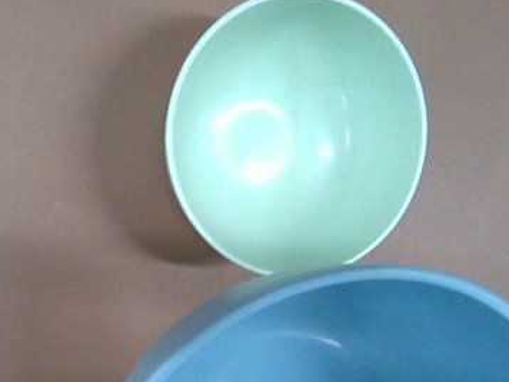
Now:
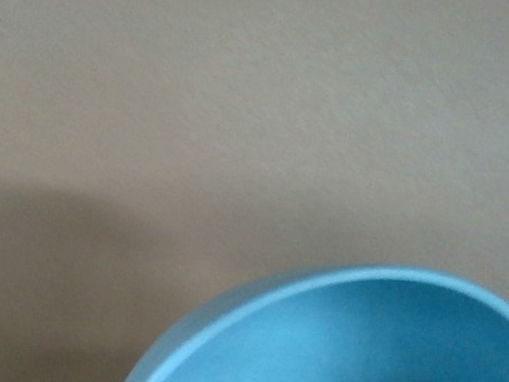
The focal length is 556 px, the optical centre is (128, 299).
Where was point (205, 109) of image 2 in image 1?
out of view
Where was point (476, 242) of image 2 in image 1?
out of view
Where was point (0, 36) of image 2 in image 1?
hidden
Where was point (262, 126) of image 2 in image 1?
out of view
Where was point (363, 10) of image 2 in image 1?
out of view
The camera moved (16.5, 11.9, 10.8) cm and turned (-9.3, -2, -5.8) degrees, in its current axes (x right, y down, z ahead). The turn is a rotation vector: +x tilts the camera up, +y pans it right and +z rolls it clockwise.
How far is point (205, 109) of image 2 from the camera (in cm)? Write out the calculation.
Match in image 1: out of view, so can't triangulate
Depth by eye ≈ 26.1 cm
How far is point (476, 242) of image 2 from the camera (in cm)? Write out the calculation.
Match in image 1: out of view, so can't triangulate
Depth by eye ≈ 30.3 cm
